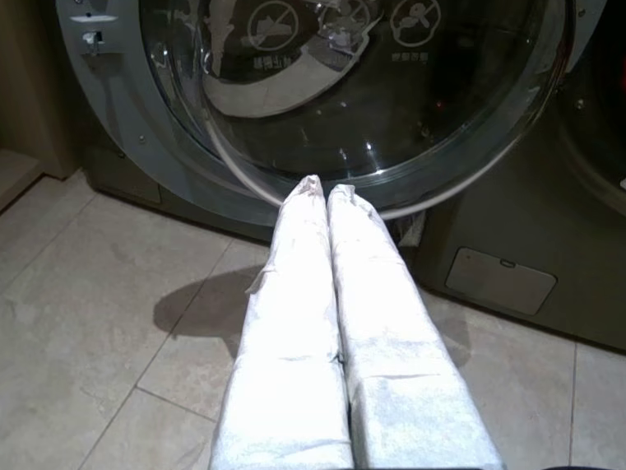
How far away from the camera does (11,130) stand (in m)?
1.106

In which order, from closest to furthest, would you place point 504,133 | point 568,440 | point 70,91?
point 504,133 → point 568,440 → point 70,91

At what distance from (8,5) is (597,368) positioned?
1204 mm

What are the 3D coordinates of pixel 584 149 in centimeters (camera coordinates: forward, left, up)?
(76.6, -37.1, 11.8)

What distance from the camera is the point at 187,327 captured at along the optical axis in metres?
0.943

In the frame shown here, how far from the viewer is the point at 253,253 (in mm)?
1072

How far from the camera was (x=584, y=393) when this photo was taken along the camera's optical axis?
91.7 centimetres

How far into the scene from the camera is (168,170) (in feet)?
1.938

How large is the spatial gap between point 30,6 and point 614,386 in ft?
3.997

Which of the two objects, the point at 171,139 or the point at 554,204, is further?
the point at 554,204

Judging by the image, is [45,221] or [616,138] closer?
[616,138]

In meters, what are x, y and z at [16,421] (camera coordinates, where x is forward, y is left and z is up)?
(0.800, 0.463, -0.289)

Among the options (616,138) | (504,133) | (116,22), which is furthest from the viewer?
(616,138)

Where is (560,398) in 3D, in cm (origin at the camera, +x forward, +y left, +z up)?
(90.6, -40.2, -26.8)

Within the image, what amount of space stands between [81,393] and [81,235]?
35.1cm

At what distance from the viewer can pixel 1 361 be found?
2.832 feet

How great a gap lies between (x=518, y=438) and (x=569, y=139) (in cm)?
45.7

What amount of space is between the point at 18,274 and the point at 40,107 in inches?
13.11

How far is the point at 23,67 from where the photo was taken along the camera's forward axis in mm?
971

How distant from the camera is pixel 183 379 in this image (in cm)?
87.3

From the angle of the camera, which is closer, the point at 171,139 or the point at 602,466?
the point at 171,139

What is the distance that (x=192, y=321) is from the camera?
952 millimetres

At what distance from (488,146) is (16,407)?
30.85 inches
